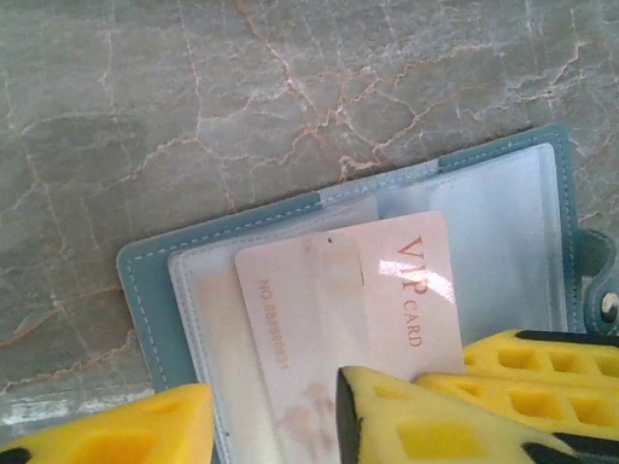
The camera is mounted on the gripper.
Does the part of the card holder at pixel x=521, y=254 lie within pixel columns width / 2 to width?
Yes

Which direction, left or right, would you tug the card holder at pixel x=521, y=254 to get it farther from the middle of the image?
Right

